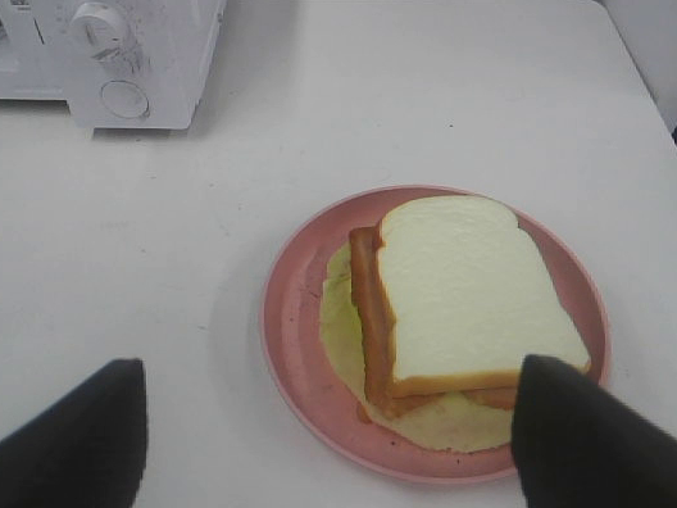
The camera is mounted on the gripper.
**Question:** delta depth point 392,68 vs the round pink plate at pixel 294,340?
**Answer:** 20.9 centimeters

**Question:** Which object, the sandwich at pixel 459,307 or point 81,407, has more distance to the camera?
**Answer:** the sandwich at pixel 459,307

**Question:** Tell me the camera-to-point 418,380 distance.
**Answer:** 33.9 centimeters

